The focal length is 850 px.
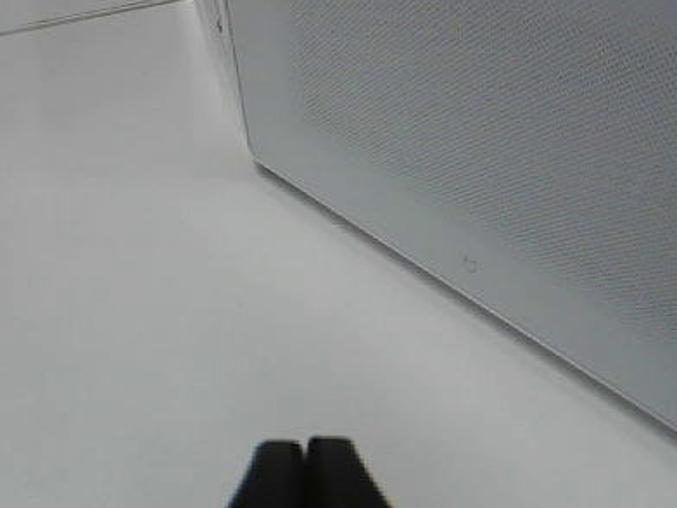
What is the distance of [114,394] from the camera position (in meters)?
0.439

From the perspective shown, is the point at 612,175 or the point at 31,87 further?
the point at 31,87

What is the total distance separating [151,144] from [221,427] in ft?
0.799

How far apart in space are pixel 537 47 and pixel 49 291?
31.4 centimetres

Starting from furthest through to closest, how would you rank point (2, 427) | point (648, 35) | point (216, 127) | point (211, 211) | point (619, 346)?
point (216, 127)
point (211, 211)
point (2, 427)
point (619, 346)
point (648, 35)

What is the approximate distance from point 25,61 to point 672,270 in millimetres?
530

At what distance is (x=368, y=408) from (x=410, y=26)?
18.3cm

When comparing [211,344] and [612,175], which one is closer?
[612,175]

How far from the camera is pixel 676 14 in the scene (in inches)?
10.82

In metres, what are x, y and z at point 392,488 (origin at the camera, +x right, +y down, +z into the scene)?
(0.025, 0.108, 0.393)

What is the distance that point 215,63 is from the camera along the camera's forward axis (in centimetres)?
65.1

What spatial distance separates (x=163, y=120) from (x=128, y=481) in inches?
11.37

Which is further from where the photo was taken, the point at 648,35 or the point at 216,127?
the point at 216,127

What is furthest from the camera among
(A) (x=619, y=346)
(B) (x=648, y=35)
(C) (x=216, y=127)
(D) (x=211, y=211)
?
(C) (x=216, y=127)

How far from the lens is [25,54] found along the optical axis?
0.679 metres

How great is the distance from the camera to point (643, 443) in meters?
0.403

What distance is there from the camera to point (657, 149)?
0.309 m

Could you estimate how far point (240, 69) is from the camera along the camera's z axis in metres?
0.494

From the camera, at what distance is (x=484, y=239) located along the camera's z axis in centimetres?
41.5

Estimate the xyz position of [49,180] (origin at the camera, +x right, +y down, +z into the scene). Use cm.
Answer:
(-19.4, -4.9, 56.7)

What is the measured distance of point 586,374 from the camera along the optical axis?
0.431 meters

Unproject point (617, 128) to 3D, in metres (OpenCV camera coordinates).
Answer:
(0.101, -0.045, 0.317)

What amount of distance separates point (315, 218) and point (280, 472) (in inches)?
16.61
